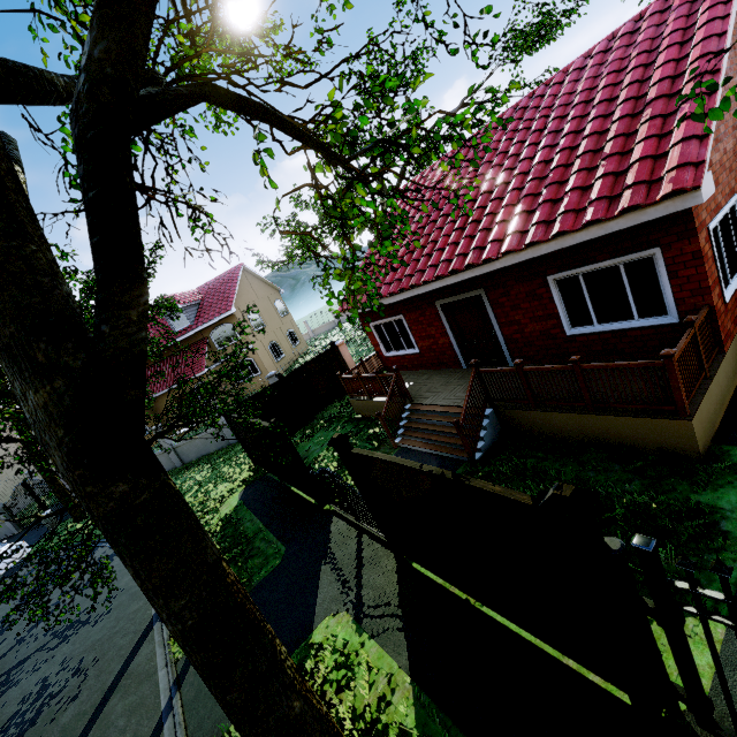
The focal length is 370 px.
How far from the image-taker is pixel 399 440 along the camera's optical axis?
10.4 m

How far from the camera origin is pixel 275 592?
7441 mm

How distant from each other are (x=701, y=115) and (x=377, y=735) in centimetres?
720

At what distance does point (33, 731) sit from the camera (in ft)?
23.5

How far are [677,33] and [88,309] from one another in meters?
12.2

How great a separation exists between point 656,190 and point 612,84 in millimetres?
3953

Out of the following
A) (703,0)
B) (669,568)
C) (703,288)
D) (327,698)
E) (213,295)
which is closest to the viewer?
(669,568)

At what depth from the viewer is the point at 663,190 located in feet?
17.5

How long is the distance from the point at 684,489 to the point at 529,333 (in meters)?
4.55

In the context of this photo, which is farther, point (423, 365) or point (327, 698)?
point (423, 365)

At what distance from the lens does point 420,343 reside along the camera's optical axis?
40.0 feet

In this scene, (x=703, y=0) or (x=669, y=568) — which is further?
(x=703, y=0)

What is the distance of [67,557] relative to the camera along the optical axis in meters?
6.52

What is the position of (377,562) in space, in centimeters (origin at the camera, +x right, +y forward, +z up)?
(16, 688, -362)

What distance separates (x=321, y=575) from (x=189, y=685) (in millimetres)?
2790

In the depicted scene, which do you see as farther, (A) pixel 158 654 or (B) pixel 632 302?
(A) pixel 158 654

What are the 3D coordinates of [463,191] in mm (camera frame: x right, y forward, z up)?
(2701, 10477, 5025)

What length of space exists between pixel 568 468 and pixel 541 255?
4.33 m

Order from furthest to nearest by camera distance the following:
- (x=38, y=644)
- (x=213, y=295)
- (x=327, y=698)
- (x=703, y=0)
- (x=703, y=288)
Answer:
(x=213, y=295) → (x=38, y=644) → (x=703, y=0) → (x=703, y=288) → (x=327, y=698)

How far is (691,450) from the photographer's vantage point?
18.2 feet

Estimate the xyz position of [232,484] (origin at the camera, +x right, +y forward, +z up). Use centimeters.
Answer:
(-518, 1398, -439)

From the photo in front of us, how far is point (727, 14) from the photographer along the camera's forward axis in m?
6.21

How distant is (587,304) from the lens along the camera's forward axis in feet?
25.0
